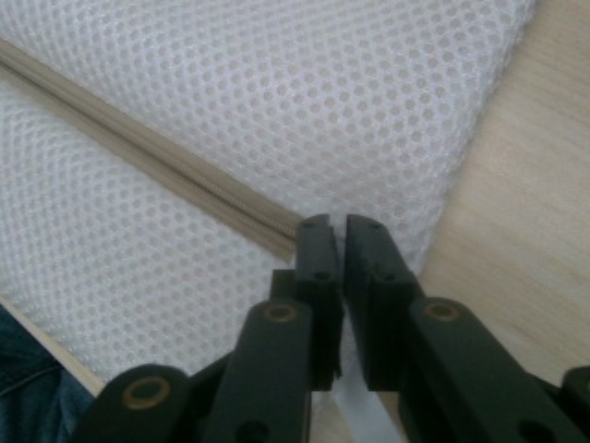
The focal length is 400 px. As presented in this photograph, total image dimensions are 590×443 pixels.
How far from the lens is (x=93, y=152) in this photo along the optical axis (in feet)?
0.46

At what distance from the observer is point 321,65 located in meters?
0.12

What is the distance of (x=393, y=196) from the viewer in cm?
10.3

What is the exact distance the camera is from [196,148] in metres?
0.12

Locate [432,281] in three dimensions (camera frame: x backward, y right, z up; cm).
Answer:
(-11.1, 3.8, -1.7)

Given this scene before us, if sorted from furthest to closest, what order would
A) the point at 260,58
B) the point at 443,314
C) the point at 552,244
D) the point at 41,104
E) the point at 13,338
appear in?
the point at 13,338
the point at 41,104
the point at 260,58
the point at 552,244
the point at 443,314

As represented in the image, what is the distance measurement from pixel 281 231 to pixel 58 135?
0.10 meters

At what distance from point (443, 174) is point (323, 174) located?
0.04 metres

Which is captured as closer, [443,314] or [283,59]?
[443,314]

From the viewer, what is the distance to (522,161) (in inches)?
4.19

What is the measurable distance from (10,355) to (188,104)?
0.21 metres

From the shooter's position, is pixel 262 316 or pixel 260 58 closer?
pixel 262 316

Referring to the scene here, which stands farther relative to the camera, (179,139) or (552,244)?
(179,139)

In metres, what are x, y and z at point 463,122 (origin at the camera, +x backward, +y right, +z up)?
(-0.109, 0.046, 0.027)

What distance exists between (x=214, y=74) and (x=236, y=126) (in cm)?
1.9

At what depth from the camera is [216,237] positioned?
106 millimetres

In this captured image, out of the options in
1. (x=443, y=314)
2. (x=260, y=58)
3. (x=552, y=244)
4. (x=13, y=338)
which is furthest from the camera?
(x=13, y=338)

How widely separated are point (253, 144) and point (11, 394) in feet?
0.69

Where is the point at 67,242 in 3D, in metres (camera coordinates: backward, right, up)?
(-0.139, -0.078, -0.007)

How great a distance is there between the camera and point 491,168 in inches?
4.27

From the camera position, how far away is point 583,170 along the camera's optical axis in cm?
10.3

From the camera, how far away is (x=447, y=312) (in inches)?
2.53

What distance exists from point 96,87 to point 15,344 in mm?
192
